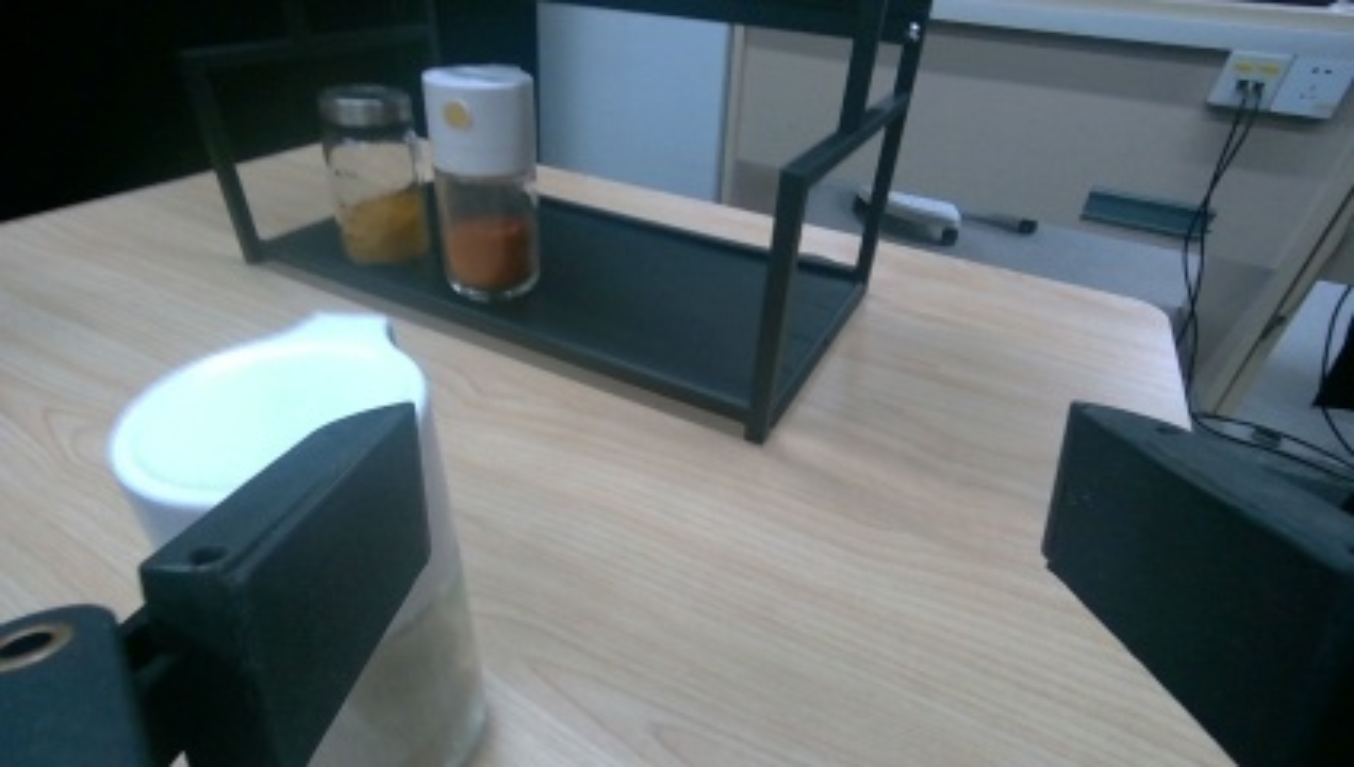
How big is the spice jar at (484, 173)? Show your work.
Actual size ≈ 14.7 cm
Opposite edges: (476, 65), (495, 298)
Size in the image = sqrt((495 - 476)^2 + (298 - 65)^2) = 234 px
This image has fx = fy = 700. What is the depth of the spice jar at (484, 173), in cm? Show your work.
Distance = focal length * actual size / size in the image = 700 * 14.7 / 234 = 44.0 cm
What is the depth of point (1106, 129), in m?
1.426
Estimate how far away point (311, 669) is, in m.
0.068
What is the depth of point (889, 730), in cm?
24.9
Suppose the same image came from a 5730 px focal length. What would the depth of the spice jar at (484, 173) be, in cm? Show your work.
Distance = focal length * actual size / size in the image = 5730 * 14.7 / 234 = 360.0 cm
